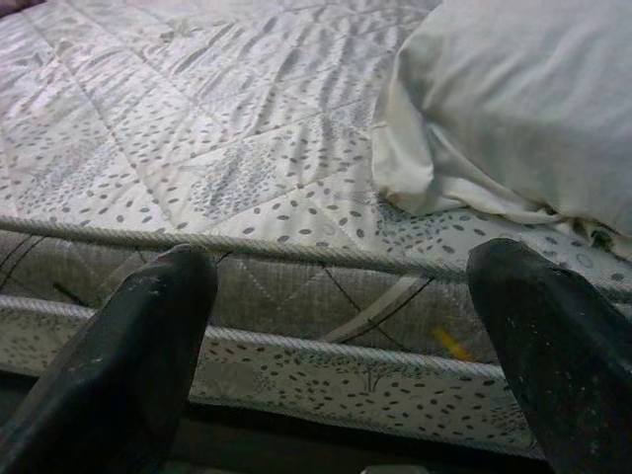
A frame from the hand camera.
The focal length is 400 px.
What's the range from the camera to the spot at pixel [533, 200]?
0.288 m.
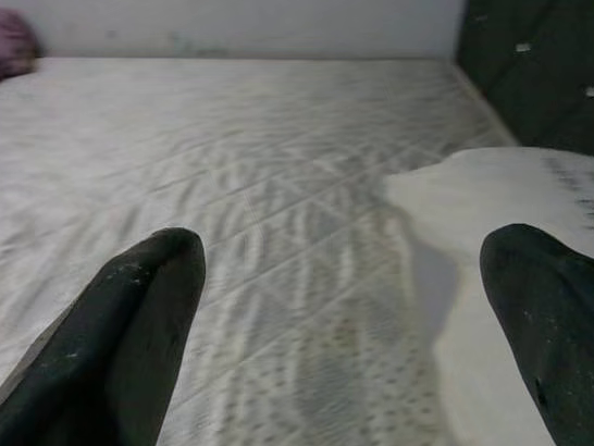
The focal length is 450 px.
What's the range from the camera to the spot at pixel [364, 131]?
0.952 m.
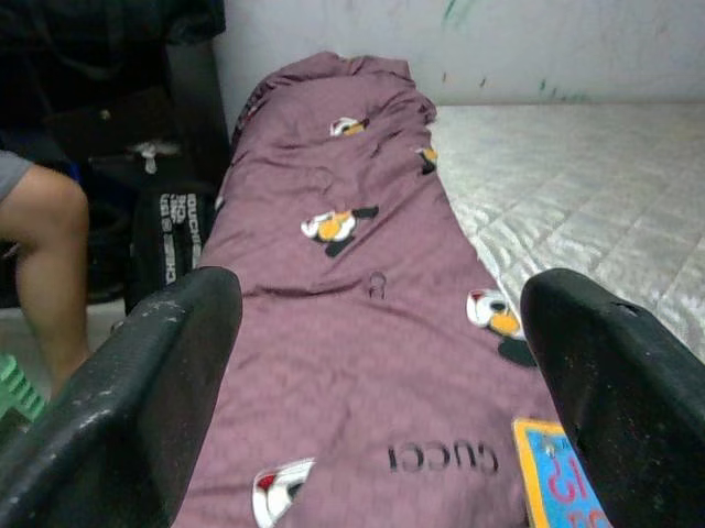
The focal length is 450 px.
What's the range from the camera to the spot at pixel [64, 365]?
0.896 m.
